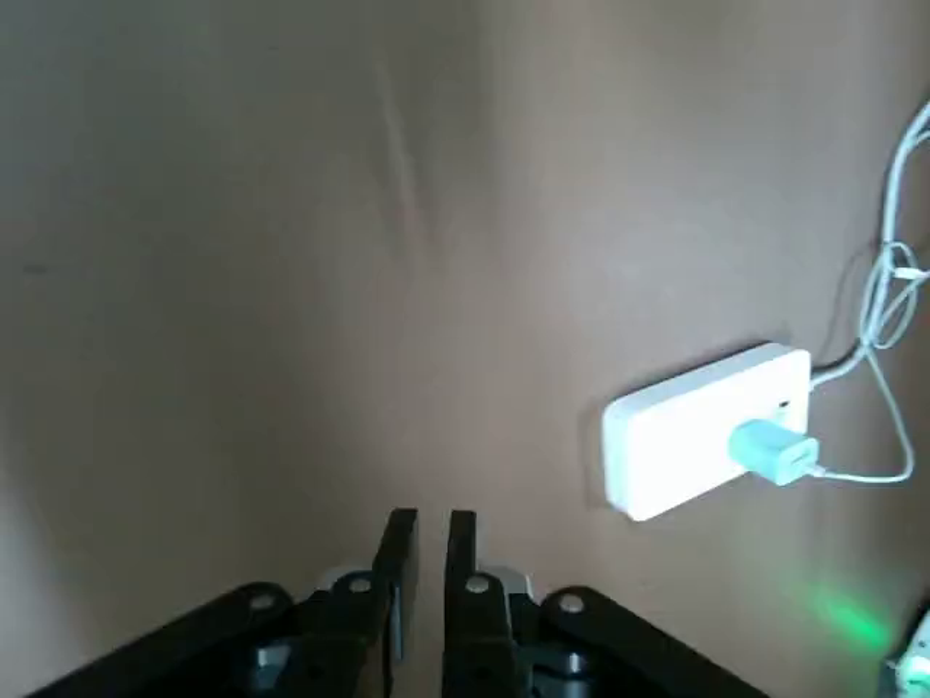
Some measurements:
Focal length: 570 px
[INFO] sensor-to-strip distance: 15.3 inches
[INFO] the strip horizontal side vs hand: right
[INFO] the charger horizontal offset from tool tip: right: 8.6 inches
[INFO] approach-axis distance from the fingertips to the charger: 9.3 inches
